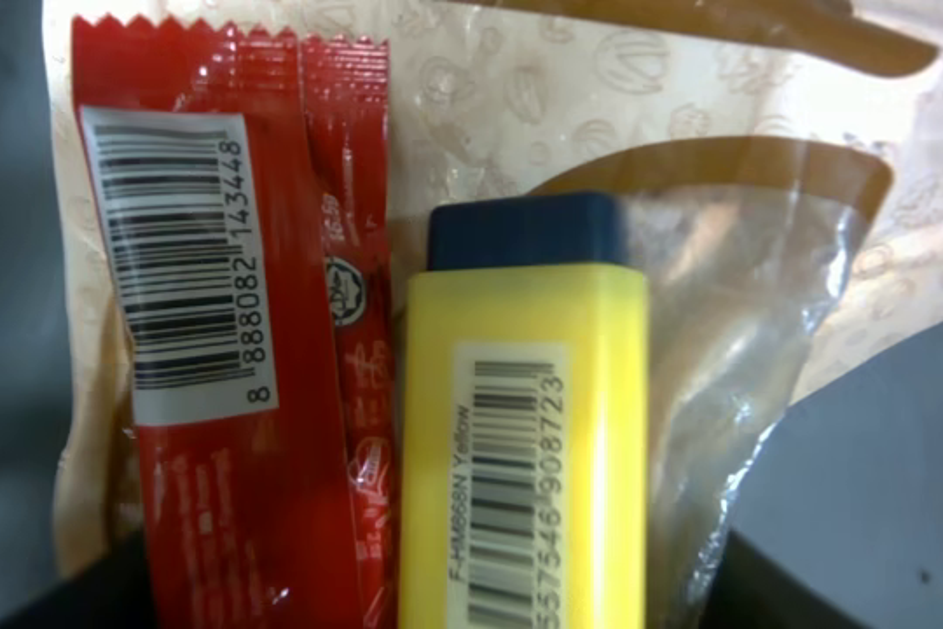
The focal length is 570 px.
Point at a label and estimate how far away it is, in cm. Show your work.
Location: (510, 435)
Opposite edges: (451, 485), (566, 485)
Span in the image = 566 − 451 = 115 px
True span ≈ 1.2 cm
Depth = focal length × true span ÷ span in the image = 570 × 1.2 ÷ 115 = 5.9 cm
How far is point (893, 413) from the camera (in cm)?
9.7
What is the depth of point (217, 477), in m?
0.06
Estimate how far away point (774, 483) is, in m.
0.10
